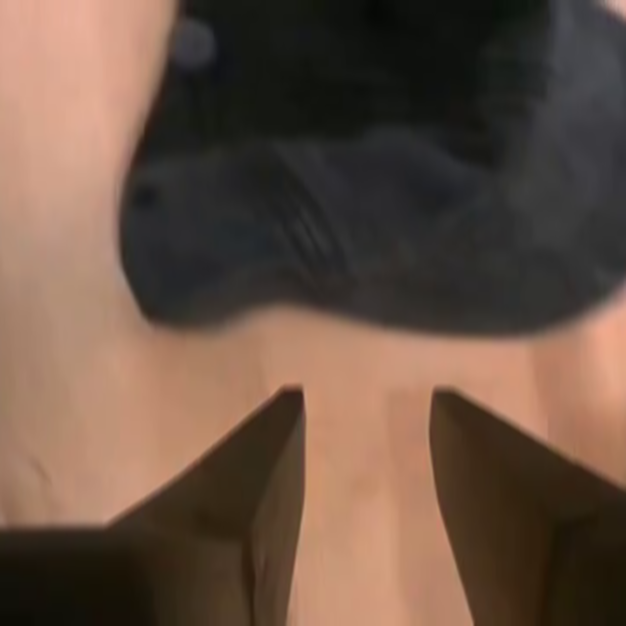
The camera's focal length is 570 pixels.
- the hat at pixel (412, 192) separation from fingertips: 88 mm
